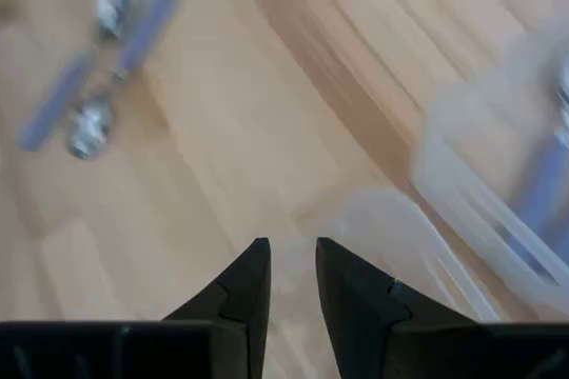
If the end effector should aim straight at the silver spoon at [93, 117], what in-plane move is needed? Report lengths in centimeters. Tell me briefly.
Go 15.0 cm to the left and 1.5 cm up.
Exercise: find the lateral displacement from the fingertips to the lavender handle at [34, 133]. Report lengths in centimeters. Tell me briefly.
Estimate: 20.4 cm to the left.
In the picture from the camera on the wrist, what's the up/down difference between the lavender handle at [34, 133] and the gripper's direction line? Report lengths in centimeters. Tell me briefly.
That's 0.2 cm up, gripper frame.
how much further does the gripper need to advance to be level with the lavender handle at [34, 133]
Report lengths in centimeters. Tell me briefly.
18.5 cm from the fingertips.
